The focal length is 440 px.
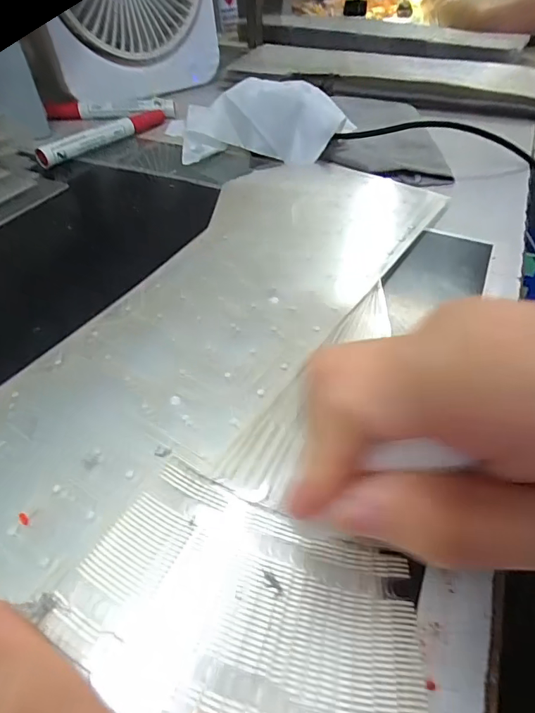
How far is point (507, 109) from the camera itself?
17.81 inches

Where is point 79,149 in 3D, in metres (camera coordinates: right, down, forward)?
(-0.165, -0.181, 0.383)

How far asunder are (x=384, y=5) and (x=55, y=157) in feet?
3.17

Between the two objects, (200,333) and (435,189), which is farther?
(435,189)

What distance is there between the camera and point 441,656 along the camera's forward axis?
0.422 ft

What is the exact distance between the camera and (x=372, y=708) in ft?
0.39

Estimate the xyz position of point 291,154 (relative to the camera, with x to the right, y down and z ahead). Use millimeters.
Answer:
(20, -167, 363)

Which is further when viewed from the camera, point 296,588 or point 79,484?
point 79,484

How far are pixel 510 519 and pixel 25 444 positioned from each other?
0.563 ft

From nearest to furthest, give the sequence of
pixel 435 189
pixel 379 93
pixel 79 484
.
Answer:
pixel 79 484
pixel 435 189
pixel 379 93

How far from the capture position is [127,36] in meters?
0.46

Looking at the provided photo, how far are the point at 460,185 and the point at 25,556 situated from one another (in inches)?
14.51

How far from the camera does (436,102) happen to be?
0.47 m

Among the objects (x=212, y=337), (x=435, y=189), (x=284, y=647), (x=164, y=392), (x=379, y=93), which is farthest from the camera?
(x=379, y=93)

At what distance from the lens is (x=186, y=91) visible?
529 mm

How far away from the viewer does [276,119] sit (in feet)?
1.18

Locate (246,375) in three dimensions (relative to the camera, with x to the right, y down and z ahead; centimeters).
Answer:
(-0.9, 0.8, 19.8)

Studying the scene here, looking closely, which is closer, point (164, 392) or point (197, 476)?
point (197, 476)

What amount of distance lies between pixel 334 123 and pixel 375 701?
0.38 m

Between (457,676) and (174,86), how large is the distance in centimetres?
59.8

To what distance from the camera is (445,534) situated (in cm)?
10.3

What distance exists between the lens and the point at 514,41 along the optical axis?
64.1 cm

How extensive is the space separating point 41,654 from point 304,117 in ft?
1.21
